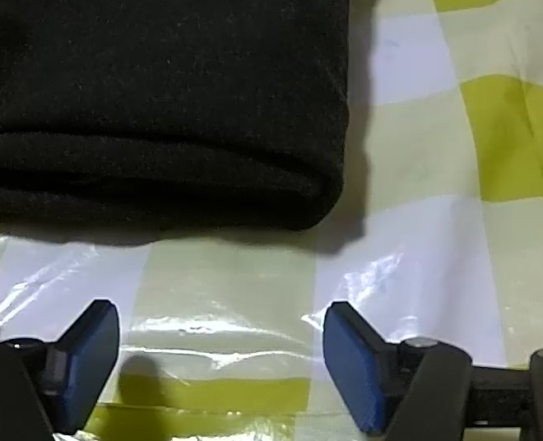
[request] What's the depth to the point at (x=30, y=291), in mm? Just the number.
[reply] 190
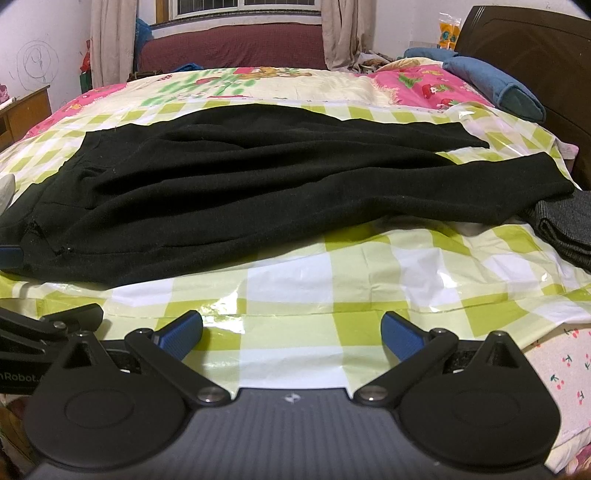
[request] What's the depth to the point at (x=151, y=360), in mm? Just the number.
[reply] 66
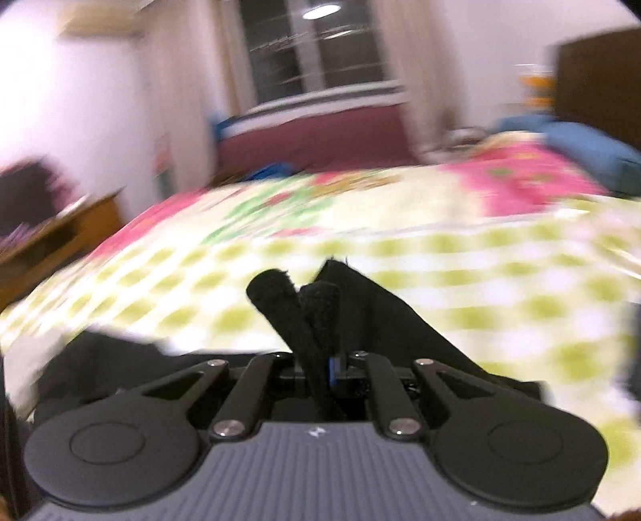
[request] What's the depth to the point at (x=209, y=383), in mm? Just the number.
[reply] 73
